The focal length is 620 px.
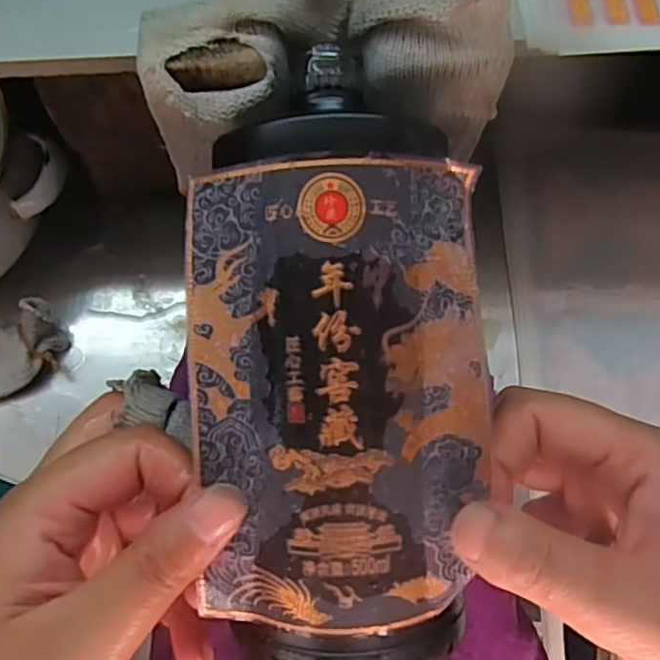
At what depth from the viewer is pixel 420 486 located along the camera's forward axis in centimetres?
18.8

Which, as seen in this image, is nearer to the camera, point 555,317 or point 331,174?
point 331,174

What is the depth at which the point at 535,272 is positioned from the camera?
13.19 inches

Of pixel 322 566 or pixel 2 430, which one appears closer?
pixel 322 566

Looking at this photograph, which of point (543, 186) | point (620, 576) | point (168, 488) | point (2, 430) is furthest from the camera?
point (543, 186)

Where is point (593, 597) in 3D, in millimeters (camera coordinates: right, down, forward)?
(71, 71, 170)

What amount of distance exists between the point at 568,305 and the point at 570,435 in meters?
0.152

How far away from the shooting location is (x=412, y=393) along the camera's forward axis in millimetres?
185

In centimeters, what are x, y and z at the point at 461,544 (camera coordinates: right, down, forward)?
(3.8, 6.2, 18.2)

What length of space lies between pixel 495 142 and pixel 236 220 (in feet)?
0.719

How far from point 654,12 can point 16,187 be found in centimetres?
28.3

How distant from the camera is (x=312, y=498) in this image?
0.182 meters

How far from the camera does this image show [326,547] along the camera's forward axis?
18.2 cm

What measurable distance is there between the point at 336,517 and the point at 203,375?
0.191ft

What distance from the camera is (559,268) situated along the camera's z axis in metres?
0.336

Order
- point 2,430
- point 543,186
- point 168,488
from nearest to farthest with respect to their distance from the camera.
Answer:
point 168,488, point 2,430, point 543,186

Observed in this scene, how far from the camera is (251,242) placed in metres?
0.185

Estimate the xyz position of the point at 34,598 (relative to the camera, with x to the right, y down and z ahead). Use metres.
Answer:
(-0.084, 0.076, 0.178)

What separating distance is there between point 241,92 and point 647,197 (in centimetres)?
25.4

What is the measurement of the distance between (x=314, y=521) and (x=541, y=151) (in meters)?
0.263

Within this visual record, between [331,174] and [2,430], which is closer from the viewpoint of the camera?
[331,174]

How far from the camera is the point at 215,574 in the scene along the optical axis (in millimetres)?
195

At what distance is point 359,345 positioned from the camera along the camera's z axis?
17.9cm
